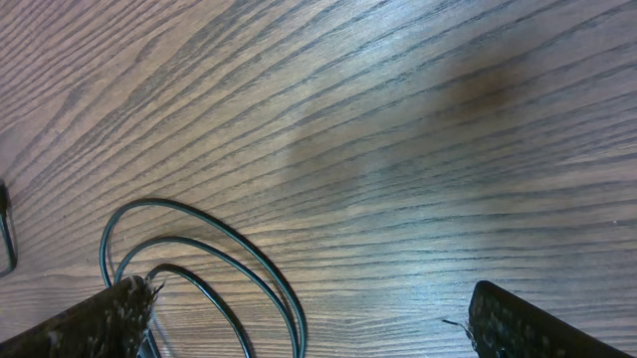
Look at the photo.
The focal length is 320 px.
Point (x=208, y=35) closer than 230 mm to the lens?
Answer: Yes
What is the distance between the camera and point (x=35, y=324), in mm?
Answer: ~352 mm
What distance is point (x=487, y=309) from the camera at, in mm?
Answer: ~88 mm
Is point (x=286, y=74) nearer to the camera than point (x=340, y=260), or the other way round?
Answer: Point (x=286, y=74)
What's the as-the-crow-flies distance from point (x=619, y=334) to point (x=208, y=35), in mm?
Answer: ~241 mm
